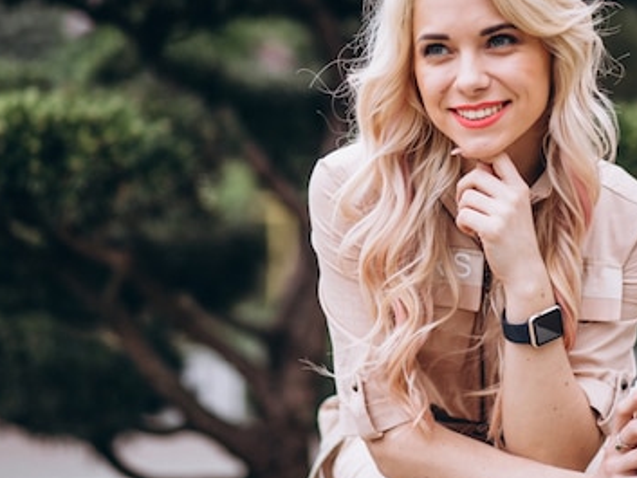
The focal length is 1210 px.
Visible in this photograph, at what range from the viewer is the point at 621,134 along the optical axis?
3.70 metres

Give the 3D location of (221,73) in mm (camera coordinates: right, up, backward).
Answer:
(-449, 766, -5561)

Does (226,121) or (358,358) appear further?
(226,121)

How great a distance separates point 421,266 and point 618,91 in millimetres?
4080

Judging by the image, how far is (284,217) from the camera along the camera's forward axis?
12576mm

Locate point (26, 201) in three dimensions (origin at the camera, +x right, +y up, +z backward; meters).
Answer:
(-0.93, 0.12, -3.90)

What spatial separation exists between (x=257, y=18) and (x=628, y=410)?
3025mm

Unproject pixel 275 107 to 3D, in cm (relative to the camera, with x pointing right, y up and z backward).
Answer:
(-20, 61, -558)

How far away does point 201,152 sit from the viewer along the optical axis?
476 centimetres

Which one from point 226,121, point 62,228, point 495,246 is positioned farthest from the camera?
point 226,121

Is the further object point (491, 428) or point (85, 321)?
point (85, 321)

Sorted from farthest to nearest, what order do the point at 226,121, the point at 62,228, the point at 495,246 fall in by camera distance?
the point at 226,121, the point at 62,228, the point at 495,246

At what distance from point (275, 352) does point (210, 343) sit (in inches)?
25.1

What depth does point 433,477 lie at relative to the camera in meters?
2.19

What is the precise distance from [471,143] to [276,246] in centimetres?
1017

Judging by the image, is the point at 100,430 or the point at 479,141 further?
the point at 100,430

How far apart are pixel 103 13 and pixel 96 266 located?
1.09 meters

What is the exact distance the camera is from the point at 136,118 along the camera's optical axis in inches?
156

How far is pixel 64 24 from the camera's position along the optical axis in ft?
25.0

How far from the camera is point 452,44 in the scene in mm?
2207

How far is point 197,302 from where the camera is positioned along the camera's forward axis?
5.66m

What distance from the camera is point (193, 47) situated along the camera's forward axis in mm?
5604

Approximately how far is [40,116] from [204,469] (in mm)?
4844
